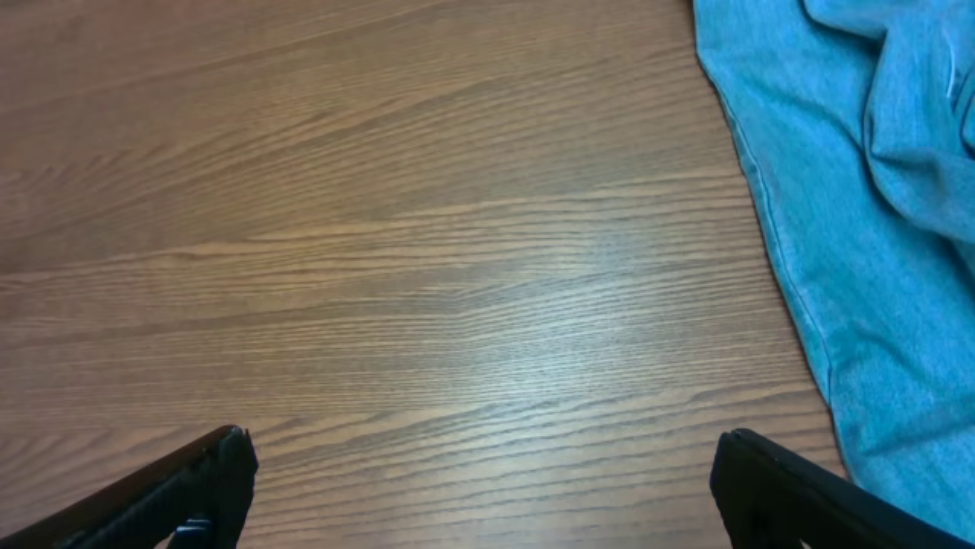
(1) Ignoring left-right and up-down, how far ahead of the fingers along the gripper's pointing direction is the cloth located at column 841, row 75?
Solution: 0.31 meters ahead.
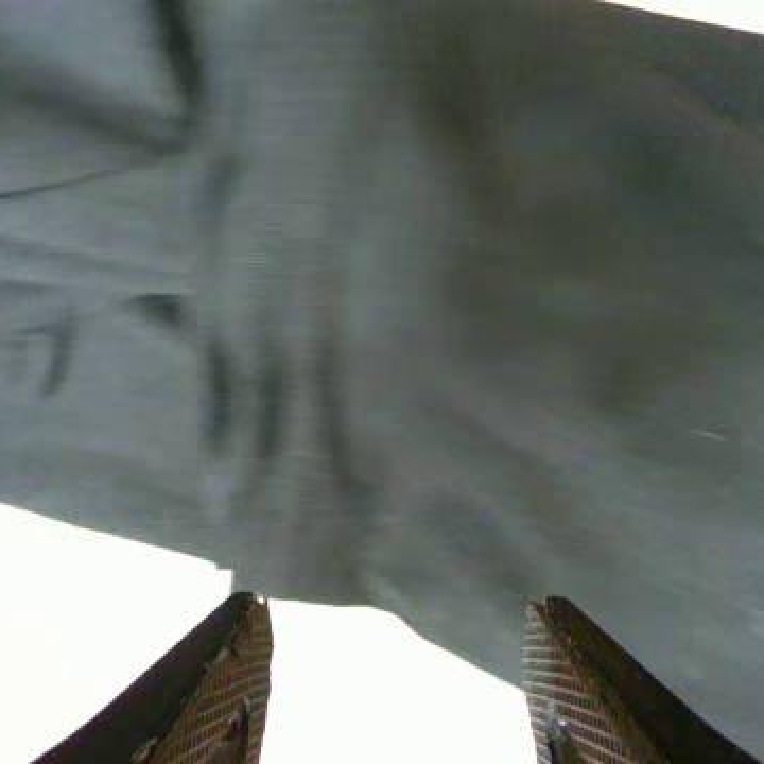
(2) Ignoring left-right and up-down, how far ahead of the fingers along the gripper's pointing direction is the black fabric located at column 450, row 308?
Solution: 0.09 meters ahead.
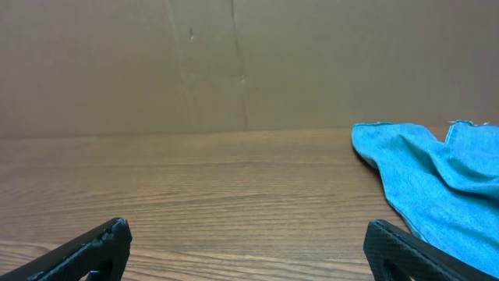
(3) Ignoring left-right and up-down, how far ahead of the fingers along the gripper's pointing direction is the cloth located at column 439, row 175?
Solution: 0.24 meters ahead.
